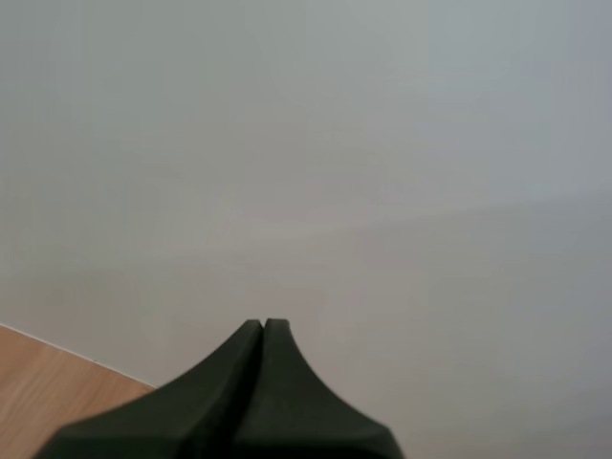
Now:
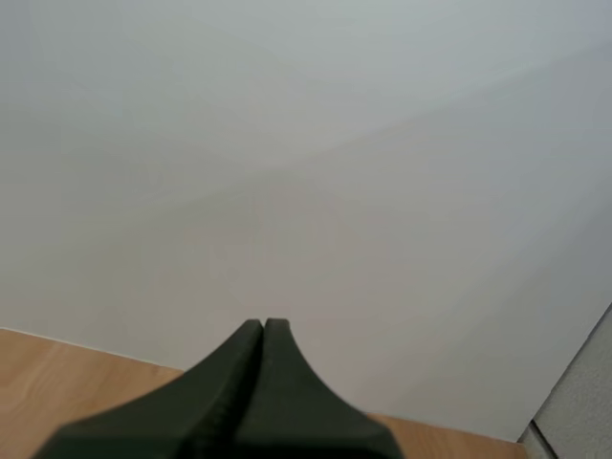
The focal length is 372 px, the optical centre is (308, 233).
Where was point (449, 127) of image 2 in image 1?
[545, 238]
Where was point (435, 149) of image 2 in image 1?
[512, 261]
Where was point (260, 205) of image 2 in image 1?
[255, 278]
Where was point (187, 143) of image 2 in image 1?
[161, 197]
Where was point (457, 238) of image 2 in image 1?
[514, 360]
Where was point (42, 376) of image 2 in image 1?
[26, 392]
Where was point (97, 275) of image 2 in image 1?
[77, 303]
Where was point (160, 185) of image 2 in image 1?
[132, 235]
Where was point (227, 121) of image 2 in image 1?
[211, 180]
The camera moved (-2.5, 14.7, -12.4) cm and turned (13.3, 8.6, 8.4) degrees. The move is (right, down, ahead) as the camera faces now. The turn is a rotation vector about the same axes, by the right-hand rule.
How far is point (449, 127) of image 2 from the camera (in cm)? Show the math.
In image 1: (545, 238)
Lens distortion: small
Corrected for the turn = (545, 238) rotated by (-13.3, -8.6, -8.4) degrees = (481, 293)
Disparity in y = 293 - 127 = 166 px
Pixels from centre = 293 - 233 = 60 px
Depth = (focal length * move down - pixels from centre * move ahead) / disparity = (372 * 14.7 - 60 * (-12.4)) / 166 = (5468.4 - (-744)) / 166 = 6212.4 / 166 = 37.4 cm
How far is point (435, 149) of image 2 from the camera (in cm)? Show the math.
In image 1: (512, 261)
Lens distortion: small
Corrected for the turn = (512, 261) rotated by (-13.3, -8.6, -8.4) degrees = (458, 320)
Disparity in y = 320 - 149 = 171 px
Pixels from centre = 320 - 233 = 87 px
Depth = (focal length * move down - pixels from centre * move ahead) / disparity = (372 * 14.7 - 87 * (-12.4)) / 171 = (5468.4 - (-1078.8)) / 171 = 6547.2 / 171 = 38.3 cm
